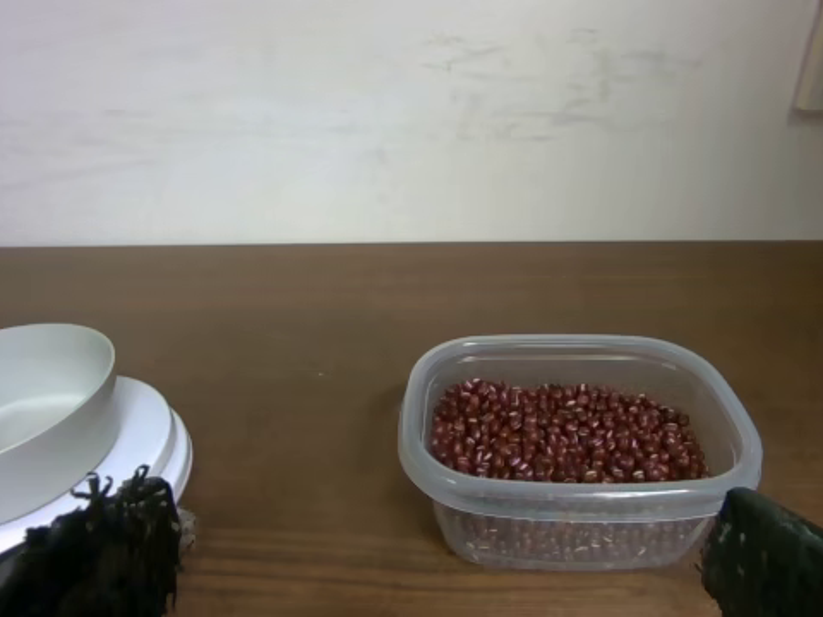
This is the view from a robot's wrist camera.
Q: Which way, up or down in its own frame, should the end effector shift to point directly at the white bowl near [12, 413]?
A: Move down.
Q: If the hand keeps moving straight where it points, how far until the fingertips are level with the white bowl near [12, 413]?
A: 18.9 cm from the fingertips.
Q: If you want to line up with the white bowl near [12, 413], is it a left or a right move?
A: The answer is left.
